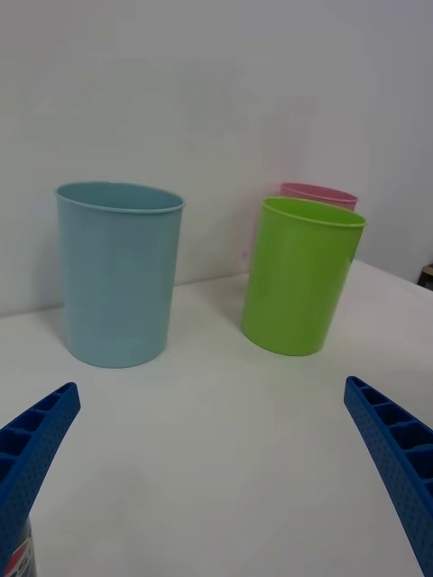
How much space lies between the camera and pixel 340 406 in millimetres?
466

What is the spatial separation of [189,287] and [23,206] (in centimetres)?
34.9

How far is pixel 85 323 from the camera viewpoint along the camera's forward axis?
456 millimetres

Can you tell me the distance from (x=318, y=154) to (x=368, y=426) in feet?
2.63

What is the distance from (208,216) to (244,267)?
177mm

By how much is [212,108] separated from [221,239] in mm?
254

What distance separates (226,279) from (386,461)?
710mm

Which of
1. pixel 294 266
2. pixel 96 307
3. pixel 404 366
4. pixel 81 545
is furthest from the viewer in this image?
pixel 404 366

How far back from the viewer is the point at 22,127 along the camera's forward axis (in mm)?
471

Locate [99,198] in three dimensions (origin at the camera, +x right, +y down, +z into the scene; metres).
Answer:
(-0.166, -0.132, 0.507)

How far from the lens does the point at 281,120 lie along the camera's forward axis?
71.6cm

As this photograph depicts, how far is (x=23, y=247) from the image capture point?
0.54 metres

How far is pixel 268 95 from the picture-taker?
0.67 metres

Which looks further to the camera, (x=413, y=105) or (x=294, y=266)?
(x=413, y=105)

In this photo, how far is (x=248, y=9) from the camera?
58.0cm

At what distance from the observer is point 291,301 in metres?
0.53

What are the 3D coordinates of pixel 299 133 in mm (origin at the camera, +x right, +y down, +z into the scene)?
(180, -335, 755)

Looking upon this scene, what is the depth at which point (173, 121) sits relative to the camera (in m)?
0.59

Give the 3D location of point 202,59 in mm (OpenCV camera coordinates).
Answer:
(-21, -376, 571)

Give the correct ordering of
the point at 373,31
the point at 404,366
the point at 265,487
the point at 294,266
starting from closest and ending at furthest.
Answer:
the point at 265,487 < the point at 294,266 < the point at 404,366 < the point at 373,31

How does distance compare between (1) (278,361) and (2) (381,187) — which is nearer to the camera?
(1) (278,361)

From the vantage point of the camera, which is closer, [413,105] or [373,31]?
[373,31]

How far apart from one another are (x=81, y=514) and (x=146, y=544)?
0.204 ft
